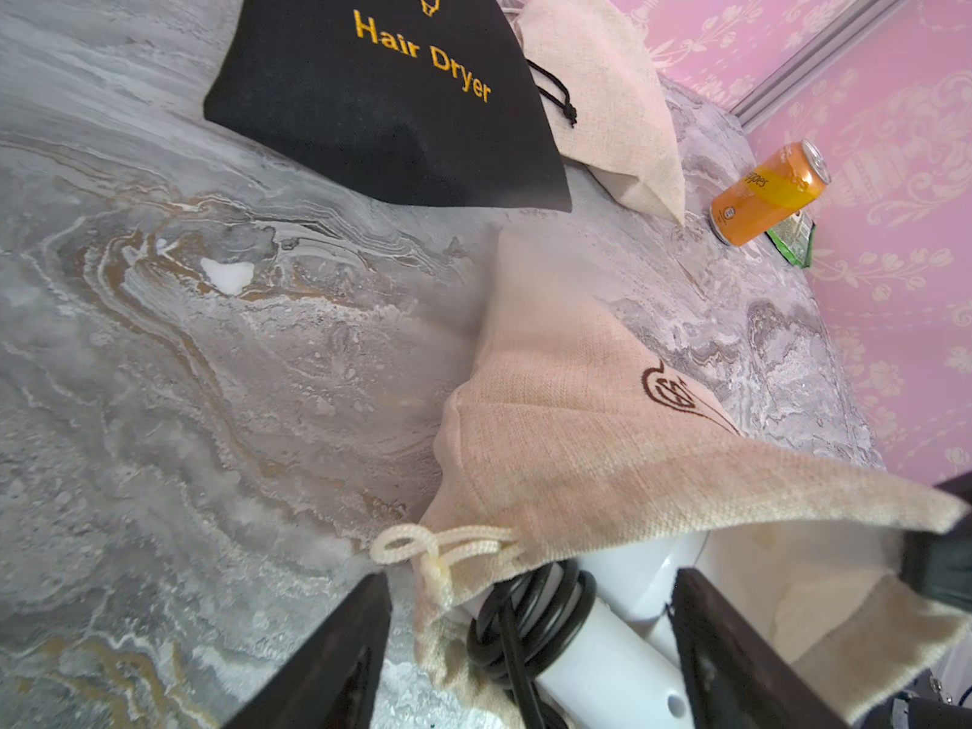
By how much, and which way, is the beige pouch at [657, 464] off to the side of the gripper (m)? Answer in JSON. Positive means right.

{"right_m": 0.033}

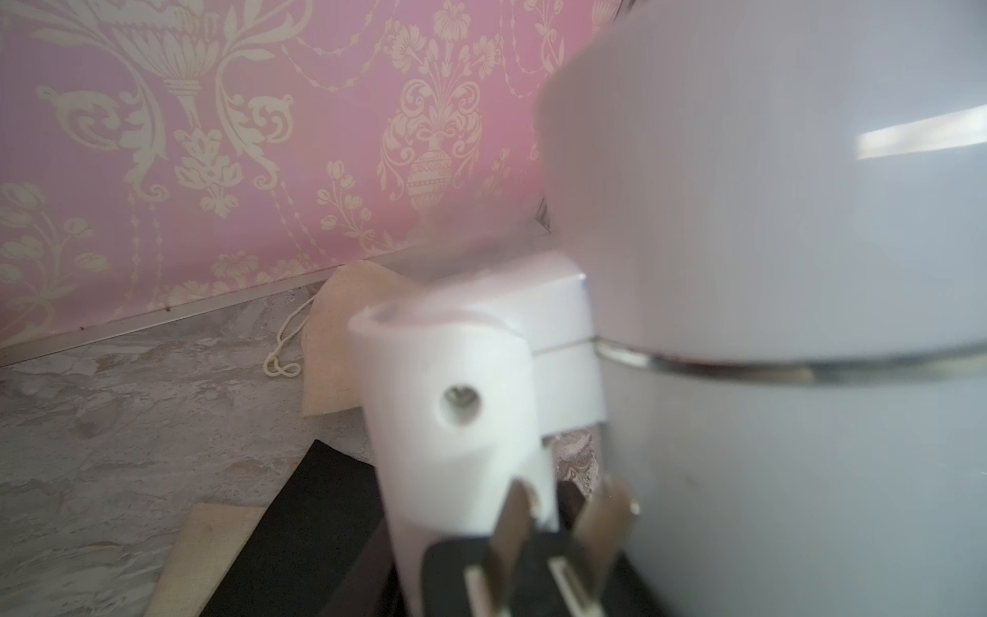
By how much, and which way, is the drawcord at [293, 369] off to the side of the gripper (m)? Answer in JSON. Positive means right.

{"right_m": -0.226}

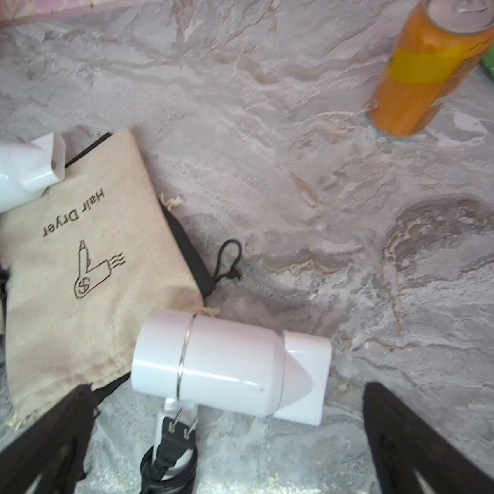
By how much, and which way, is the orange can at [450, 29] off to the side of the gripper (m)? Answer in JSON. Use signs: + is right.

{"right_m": 0.164}

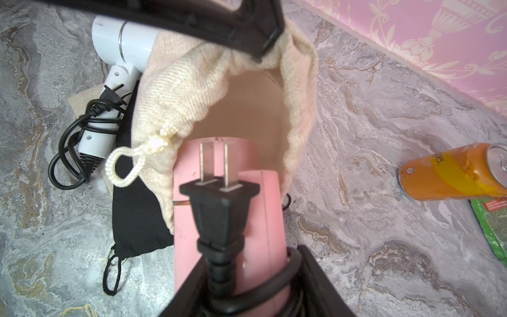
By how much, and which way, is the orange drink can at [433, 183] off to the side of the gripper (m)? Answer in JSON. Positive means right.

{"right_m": 0.257}

